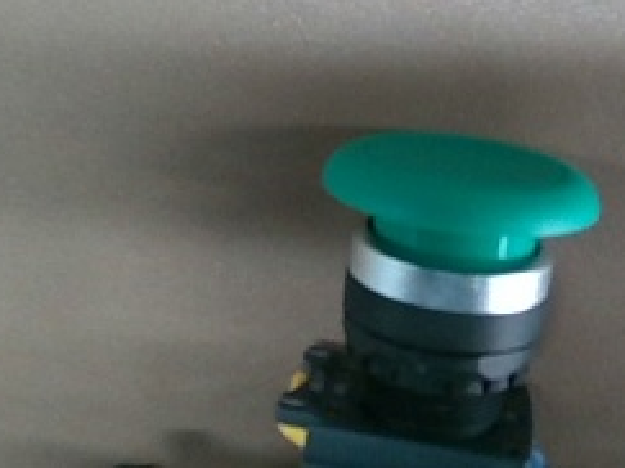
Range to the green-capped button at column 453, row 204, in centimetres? About 13 cm
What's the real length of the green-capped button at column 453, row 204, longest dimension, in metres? About 0.04 m
